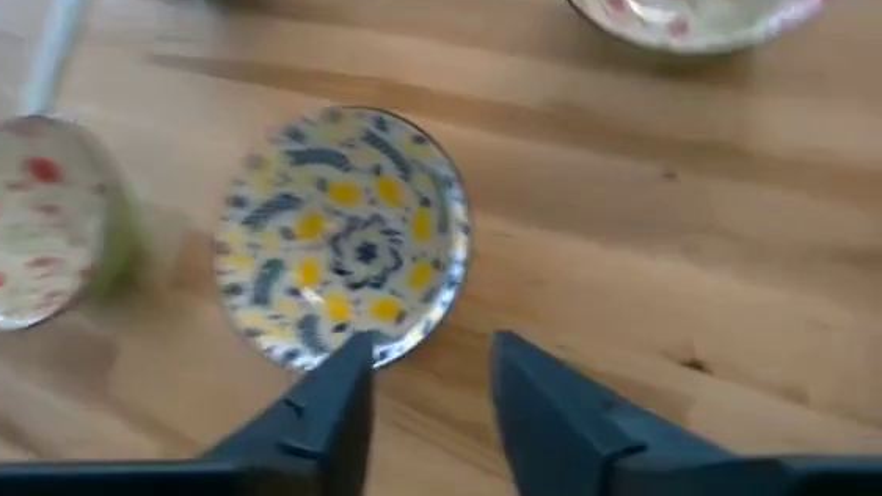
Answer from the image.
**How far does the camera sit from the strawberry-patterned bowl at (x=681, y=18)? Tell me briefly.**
That's 250 millimetres.

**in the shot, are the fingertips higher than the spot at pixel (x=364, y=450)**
Yes.

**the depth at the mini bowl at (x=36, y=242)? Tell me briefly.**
It's roughly 321 millimetres from the lens.

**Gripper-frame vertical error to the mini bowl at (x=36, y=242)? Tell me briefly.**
Move 44 millimetres down.

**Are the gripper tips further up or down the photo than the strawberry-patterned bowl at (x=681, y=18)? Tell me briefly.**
In the photo, the gripper tips appear further down.

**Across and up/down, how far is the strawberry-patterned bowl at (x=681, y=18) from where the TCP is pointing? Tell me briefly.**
134 millimetres right and 82 millimetres up.

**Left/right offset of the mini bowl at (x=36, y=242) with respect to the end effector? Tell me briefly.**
Close to 235 millimetres left.

